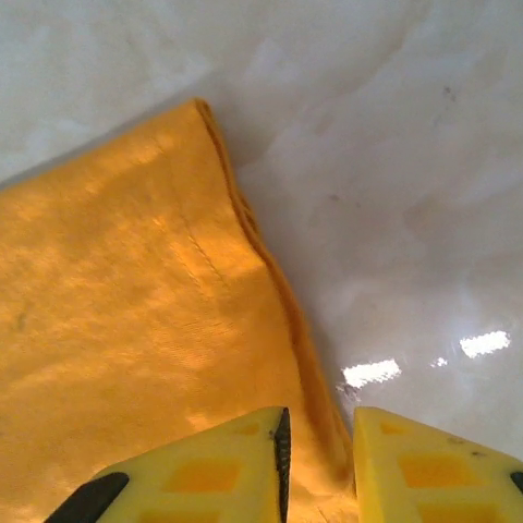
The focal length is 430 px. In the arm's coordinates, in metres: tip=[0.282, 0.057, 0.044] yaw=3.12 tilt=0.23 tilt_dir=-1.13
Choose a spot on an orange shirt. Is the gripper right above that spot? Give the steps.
Orange shirt: pixel (111, 304)
Spot straight below the gripper: (332, 354)
Gap right in the picture ≈ -0.065 m
Gap up in the picture ≈ 0.016 m
Picture right, in the arm's axes = (cos(yaw), sin(yaw)) = (cos(3.12), sin(3.12)) = (-1.000, 0.022)
Picture up, in the arm's axes = (-sin(yaw), cos(yaw)) = (-0.022, -1.000)
Move = gap right × picture right + gap up × picture up = -0.065 × (-1.000, 0.022) + 0.016 × (-0.022, -1.000) = (0.065, -0.017) m
Target = tip + move = (0.282, 0.057) + (0.065, -0.017) = (0.347, 0.040) m
Length of the move = √(0.065² + (-0.017)²) = 0.067 m
Lined up (within 0.02 m)? 0.067 ≥ 0.02, so no
